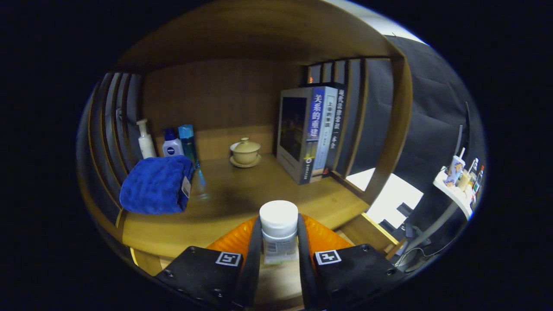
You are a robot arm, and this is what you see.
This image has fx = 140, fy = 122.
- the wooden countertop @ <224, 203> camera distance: 25.5 cm
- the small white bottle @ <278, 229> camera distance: 10.7 cm
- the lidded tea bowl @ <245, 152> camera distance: 35.5 cm
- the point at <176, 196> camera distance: 20.1 cm
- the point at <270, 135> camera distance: 46.7 cm
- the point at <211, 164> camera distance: 39.6 cm
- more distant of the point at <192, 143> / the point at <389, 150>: the point at <192, 143>
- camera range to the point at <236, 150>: 36.3 cm
